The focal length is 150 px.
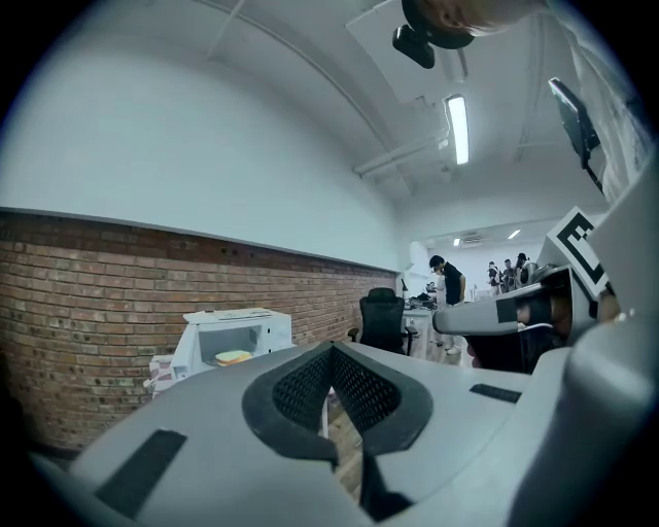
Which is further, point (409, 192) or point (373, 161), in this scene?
point (409, 192)

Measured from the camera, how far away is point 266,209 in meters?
1.00

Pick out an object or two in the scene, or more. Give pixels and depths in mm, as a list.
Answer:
- microwave (234,337): 761 mm

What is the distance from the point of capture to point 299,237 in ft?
3.96

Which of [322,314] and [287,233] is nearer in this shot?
[287,233]

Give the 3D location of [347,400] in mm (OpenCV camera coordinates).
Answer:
(13, 93, 84)

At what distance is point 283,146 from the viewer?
1.15 m

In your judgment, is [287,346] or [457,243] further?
[457,243]

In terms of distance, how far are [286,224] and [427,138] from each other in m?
2.02

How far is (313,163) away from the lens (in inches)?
56.38

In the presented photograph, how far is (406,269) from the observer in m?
3.27

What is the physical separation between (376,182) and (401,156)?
97.2 centimetres

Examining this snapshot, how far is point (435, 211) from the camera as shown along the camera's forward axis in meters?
2.93

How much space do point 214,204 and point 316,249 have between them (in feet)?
2.76

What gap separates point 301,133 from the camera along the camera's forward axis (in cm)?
132.4

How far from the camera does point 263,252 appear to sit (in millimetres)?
1100

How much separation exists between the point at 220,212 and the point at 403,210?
3725 millimetres

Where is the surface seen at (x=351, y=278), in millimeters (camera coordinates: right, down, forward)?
(289, 199, 1963)
